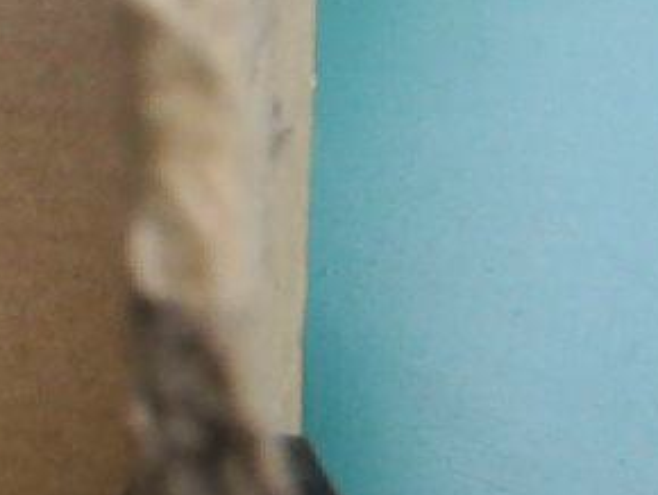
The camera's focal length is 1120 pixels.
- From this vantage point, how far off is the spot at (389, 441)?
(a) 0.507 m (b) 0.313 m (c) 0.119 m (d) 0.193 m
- b
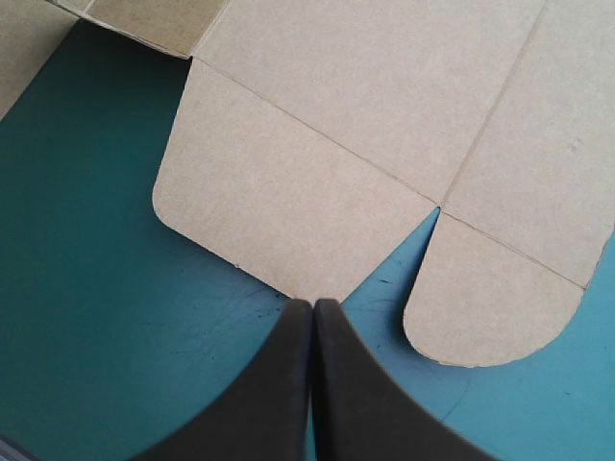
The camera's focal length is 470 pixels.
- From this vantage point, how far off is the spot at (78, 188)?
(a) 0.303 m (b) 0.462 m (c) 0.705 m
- a
